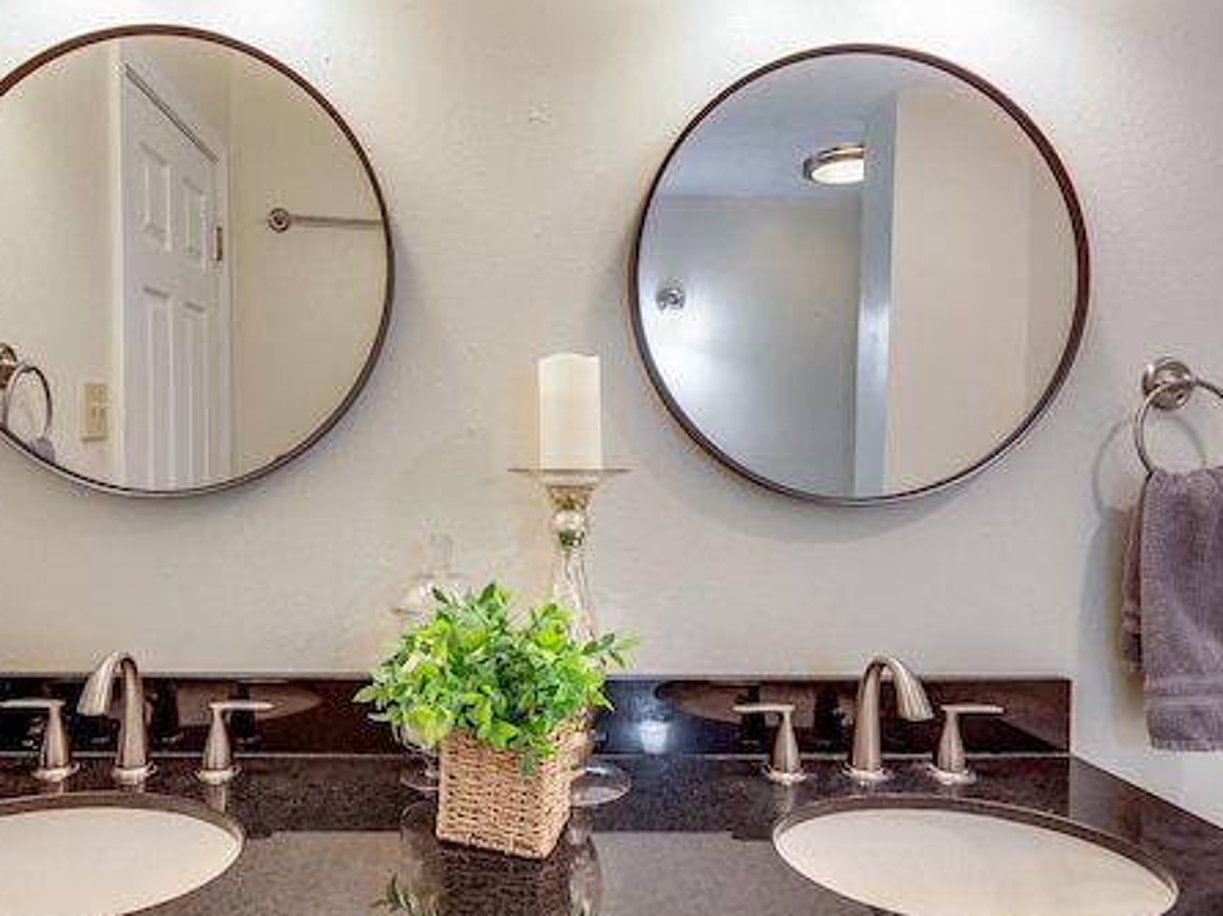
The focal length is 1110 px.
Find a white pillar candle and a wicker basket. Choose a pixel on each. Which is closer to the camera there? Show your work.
White pillar candle: at (568, 412), depth ≈ 121.1 cm
Wicker basket: at (500, 799), depth ≈ 102.9 cm
Compare the depths: 102.9 < 121.1
Answer: wicker basket
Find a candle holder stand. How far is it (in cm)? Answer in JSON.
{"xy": [579, 610], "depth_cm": 121.7}
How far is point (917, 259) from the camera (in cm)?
130.3
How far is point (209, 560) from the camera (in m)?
1.321
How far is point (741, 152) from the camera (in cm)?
129.7
